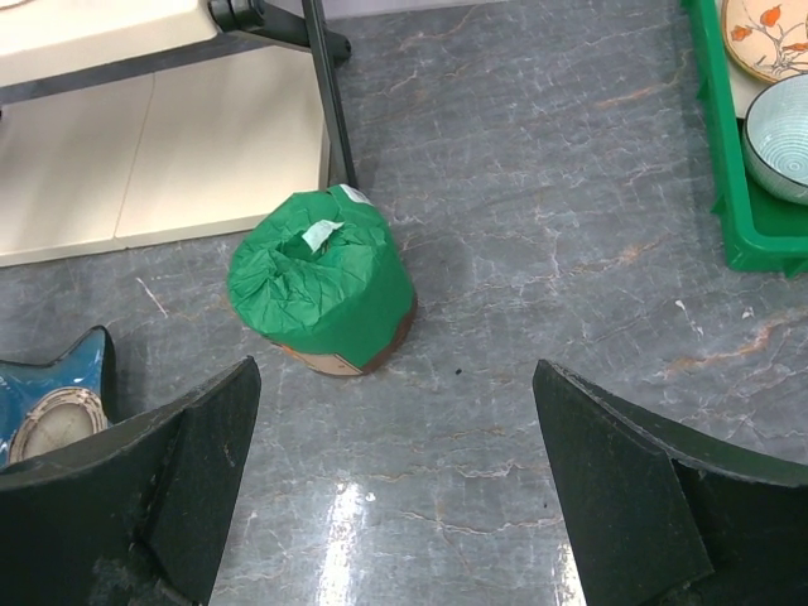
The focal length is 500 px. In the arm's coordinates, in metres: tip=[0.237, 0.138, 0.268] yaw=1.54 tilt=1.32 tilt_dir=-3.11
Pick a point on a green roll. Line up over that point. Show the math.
Green roll: pixel (318, 280)
Spot straight below the gripper: (478, 470)
Error right in the image ≈ -0.083 m
Error up in the image ≈ 0.106 m
Image right, in the arm's axes = (cos(yaw), sin(yaw)) = (cos(1.54), sin(1.54)) = (0.031, 1.000)
Image up, in the arm's axes = (-sin(yaw), cos(yaw)) = (-1.000, 0.031)
Move = error right × image right + error up × image up = -0.083 × (0.031, 1.000) + 0.106 × (-1.000, 0.031) = (-0.109, -0.080) m
Goal = tip + move = (0.237, 0.138) + (-0.109, -0.080) = (0.128, 0.058) m
Length of the move = √((-0.109)² + (-0.080)²) = 0.135 m
Already lined up (within 0.02 m)? 0.135 ≥ 0.02, so no
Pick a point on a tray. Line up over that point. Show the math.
Tray: pixel (770, 220)
Spot straight below the gripper: (478, 470)
Error right in the image ≈ 0.250 m
Error up in the image ≈ 0.184 m
Image right, in the arm's axes = (cos(yaw), sin(yaw)) = (cos(1.54), sin(1.54)) = (0.031, 1.000)
Image up, in the arm's axes = (-sin(yaw), cos(yaw)) = (-1.000, 0.031)
Move = error right × image right + error up × image up = 0.250 × (0.031, 1.000) + 0.184 × (-1.000, 0.031) = (-0.176, 0.256) m
Goal = tip + move = (0.237, 0.138) + (-0.176, 0.256) = (0.061, 0.394) m
Length of the move = √((-0.176)² + 0.256²) = 0.311 m
Already lined up (within 0.02 m)? 0.311 ≥ 0.02, so no
